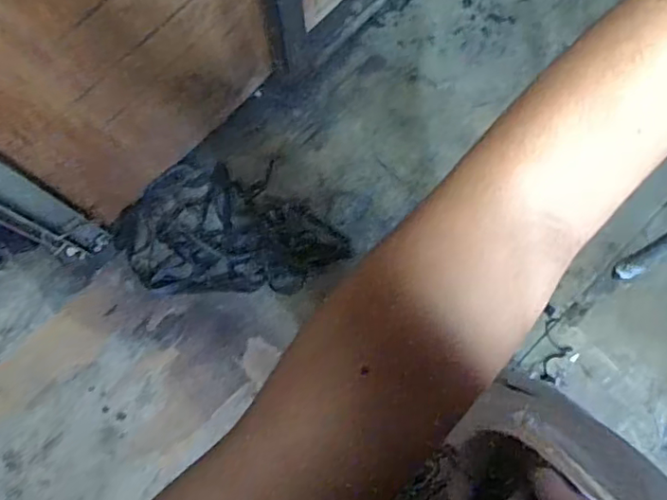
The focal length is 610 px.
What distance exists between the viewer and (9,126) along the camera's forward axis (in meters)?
1.094

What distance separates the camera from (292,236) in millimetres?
1575

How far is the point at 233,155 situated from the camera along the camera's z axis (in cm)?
163.4

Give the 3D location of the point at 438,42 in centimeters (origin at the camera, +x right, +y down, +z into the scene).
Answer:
(30.0, -59.5, 175.2)

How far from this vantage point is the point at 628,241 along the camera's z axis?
159.6 cm

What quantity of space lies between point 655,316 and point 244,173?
3.707ft

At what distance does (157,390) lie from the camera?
1.485m

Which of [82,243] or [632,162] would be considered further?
[82,243]

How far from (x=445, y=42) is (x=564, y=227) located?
159.6 cm

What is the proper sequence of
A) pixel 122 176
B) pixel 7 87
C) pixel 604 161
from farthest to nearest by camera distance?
pixel 122 176, pixel 7 87, pixel 604 161

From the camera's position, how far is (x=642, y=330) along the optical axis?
5.190ft

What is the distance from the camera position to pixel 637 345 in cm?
158.4

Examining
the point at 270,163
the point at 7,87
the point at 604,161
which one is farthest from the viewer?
the point at 270,163

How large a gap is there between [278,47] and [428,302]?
4.598 ft

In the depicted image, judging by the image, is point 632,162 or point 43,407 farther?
point 43,407

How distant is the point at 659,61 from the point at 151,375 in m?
1.409

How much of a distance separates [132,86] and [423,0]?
35.46 inches

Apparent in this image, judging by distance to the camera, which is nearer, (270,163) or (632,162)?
(632,162)

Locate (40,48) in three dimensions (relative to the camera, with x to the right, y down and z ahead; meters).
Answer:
(-0.491, -0.337, 1.025)

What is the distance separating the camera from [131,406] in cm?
147.7

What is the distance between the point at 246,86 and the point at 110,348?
73.9cm

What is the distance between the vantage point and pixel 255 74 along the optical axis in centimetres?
154.6

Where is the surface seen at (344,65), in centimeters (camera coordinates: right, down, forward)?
(3.0, -51.1, 169.6)
